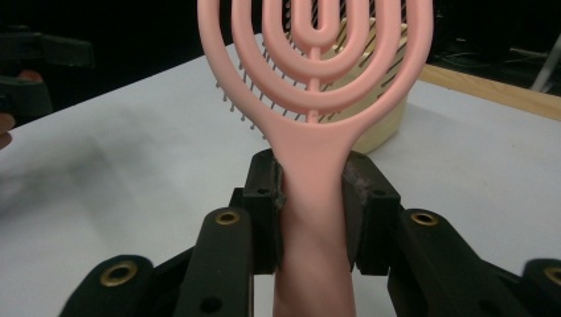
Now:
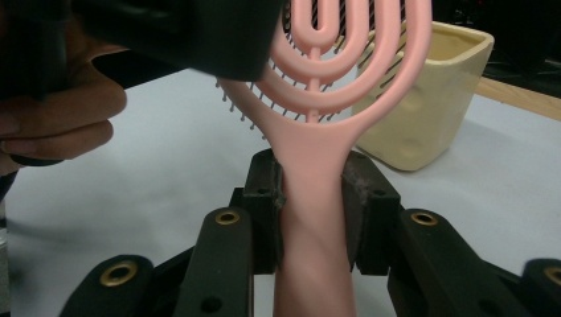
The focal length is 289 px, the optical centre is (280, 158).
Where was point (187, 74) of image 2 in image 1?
[159, 78]
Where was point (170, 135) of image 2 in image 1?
[142, 136]
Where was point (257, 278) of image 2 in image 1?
hidden
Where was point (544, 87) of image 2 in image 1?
[512, 75]
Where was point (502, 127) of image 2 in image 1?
[447, 111]
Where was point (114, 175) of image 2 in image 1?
[89, 175]
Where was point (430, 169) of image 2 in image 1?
[380, 152]
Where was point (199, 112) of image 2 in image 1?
[170, 114]
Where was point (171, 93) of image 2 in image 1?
[144, 97]
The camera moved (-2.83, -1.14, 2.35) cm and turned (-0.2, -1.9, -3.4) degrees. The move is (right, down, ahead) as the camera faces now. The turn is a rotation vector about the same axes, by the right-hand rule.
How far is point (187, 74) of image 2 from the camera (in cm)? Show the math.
In image 1: (159, 78)
Lens distortion: small
With the camera's turn undone = (159, 78) rotated by (0.2, 1.9, 3.4) degrees = (175, 71)
Parallax in x = 175 - 187 = -12 px
Pixels from centre = 175 - 280 = -105 px
Depth = (focal length · move right - pixels from centre · move ahead) / parallax = (289 · (-2.83) - (-105) · 2.35) / (-12) = (-817.87 - (-246.75)) / (-12) = -571.12 / (-12) = 47.6 cm
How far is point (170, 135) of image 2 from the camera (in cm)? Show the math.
In image 1: (142, 136)
Lens distortion: small
With the camera's turn undone = (142, 136) rotated by (0.2, 1.9, 3.4) degrees = (155, 128)
Parallax in x = 155 - 170 = -15 px
Pixels from centre = 155 - 280 = -125 px
Depth = (focal length · move right - pixels from centre · move ahead) / parallax = (289 · (-2.83) - (-125) · 2.35) / (-15) = (-817.87 - (-293.75)) / (-15) = -524.12 / (-15) = 34.9 cm
